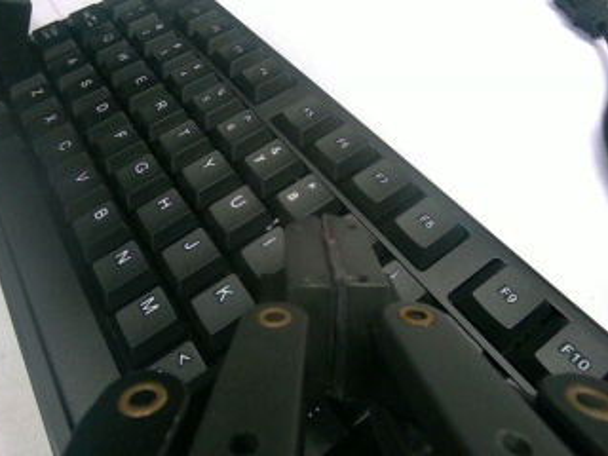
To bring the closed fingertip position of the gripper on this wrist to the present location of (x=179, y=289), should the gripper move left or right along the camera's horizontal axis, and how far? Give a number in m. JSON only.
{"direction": "left", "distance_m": 0.038}

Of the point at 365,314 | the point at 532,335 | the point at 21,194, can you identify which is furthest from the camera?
the point at 21,194

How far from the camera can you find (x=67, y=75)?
0.545ft

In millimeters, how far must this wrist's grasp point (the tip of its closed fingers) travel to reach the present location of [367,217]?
23

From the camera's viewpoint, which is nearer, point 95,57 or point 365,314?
point 365,314

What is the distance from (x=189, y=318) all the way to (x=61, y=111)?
10.4 cm

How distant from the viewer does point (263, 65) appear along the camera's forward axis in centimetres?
16.0

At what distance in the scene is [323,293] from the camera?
0.240 feet

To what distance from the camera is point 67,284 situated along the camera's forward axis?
118 millimetres

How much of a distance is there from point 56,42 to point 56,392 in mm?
155

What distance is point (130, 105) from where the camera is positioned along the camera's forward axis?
155 mm

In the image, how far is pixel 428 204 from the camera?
122 millimetres

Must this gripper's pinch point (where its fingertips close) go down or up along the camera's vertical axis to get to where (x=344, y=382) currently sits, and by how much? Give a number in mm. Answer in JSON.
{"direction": "down", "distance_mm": 22}

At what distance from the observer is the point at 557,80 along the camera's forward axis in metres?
0.18

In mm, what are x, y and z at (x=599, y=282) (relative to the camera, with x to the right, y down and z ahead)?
(92, 17, 132)

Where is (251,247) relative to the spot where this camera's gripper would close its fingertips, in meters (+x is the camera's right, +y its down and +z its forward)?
(-0.018, -0.001, 0.005)

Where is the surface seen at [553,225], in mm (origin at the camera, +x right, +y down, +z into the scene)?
(84, -1, 143)

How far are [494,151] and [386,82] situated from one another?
5.5 cm

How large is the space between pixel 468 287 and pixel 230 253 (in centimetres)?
6.6

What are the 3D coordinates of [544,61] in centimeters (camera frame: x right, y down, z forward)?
(10.5, -7.3, 18.6)

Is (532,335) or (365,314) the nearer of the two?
(365,314)

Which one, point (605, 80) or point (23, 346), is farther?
point (605, 80)

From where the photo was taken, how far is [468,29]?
199 millimetres

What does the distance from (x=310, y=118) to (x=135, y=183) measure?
0.206ft

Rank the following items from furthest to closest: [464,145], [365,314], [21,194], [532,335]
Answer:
[464,145] > [21,194] > [532,335] > [365,314]

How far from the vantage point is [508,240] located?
14.1 cm

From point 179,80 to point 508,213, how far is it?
130 mm
